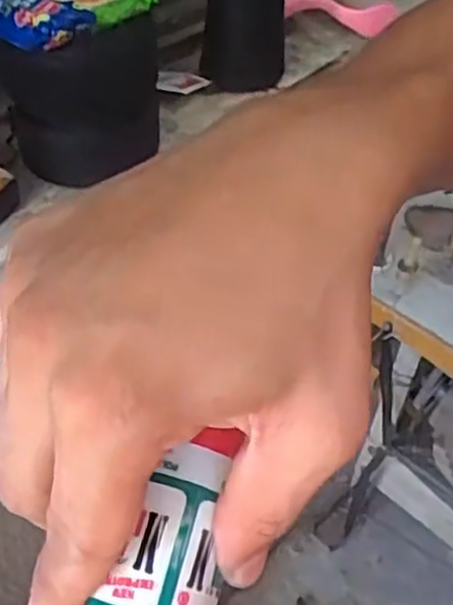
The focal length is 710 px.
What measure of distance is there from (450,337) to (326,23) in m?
0.389

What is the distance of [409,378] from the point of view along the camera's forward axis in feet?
3.712

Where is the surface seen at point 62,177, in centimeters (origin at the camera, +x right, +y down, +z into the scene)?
(-13.9, -10.6, 59.9)

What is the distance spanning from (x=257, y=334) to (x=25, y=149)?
0.511 meters

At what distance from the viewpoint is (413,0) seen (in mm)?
867

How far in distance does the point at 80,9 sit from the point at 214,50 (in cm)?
29.3

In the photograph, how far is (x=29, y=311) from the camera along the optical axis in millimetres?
164

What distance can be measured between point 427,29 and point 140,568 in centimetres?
20.4

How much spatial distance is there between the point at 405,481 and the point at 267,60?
729mm

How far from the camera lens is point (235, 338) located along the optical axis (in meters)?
0.159

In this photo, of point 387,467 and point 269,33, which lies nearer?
point 269,33

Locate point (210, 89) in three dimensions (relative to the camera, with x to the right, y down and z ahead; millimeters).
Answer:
(-16, -211, 707)

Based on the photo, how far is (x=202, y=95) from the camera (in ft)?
2.256

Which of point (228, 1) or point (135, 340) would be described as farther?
point (228, 1)

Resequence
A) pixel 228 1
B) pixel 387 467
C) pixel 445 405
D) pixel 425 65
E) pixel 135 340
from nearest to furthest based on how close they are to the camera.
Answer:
pixel 135 340, pixel 425 65, pixel 228 1, pixel 445 405, pixel 387 467

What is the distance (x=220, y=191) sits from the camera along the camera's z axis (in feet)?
0.560

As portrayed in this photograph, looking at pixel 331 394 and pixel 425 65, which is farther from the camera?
pixel 425 65

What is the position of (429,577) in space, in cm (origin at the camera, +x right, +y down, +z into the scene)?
(40.2, 54.5, 144.1)

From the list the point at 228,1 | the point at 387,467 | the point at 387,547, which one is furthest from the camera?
the point at 387,547

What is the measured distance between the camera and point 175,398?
0.509ft

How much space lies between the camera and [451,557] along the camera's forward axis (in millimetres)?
1284

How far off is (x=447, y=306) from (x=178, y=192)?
31.29 inches

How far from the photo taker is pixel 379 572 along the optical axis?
1.430 meters
